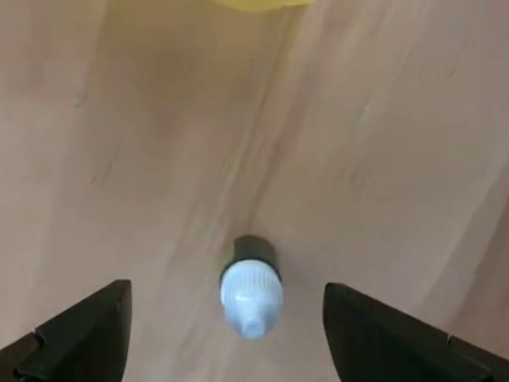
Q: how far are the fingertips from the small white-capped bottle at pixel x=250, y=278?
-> 0.008 meters
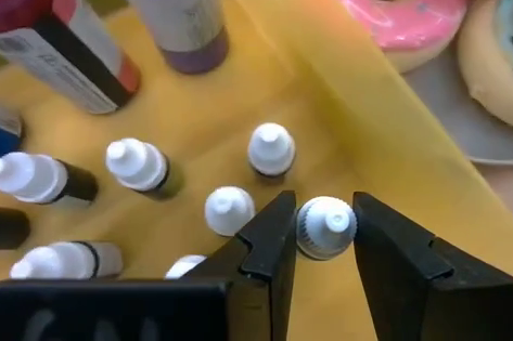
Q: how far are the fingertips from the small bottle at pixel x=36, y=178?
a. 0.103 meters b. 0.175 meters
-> a
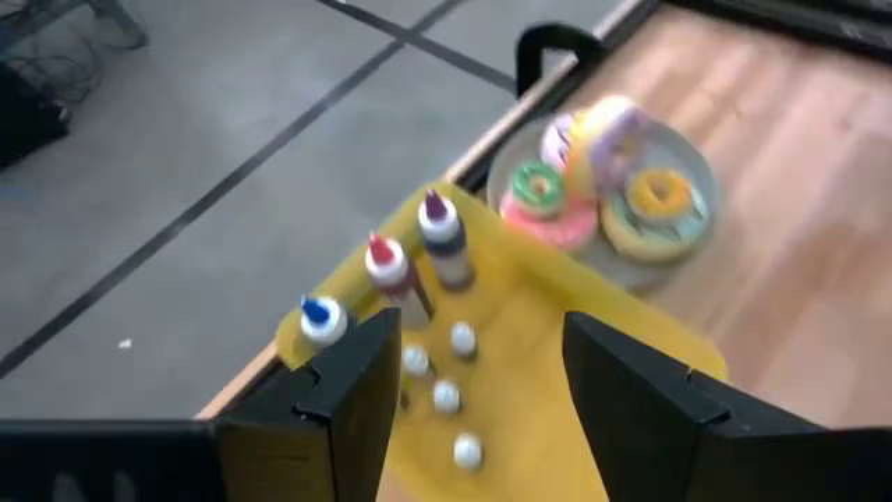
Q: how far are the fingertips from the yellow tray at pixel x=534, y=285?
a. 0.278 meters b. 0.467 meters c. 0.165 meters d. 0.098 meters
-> a
